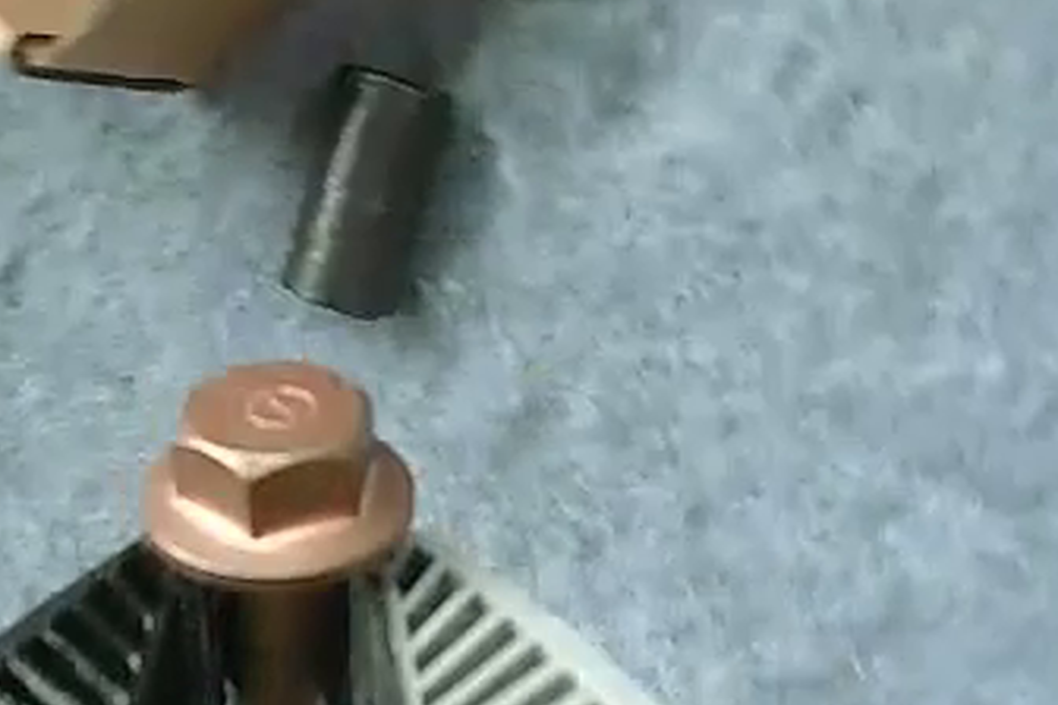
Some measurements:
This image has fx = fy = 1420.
Operator: Report the longest visible dimension of the spare sleeve @ <373, 184>. (Unit: cm)
Robot: 3.5
Operator: Looking at the spare sleeve @ <373, 184>, how wide is it? (Unit: cm)
Robot: 1.8
Operator: What's the depth of the spare sleeve @ <373, 184> in this frame? (Unit: cm)
Robot: 20.2
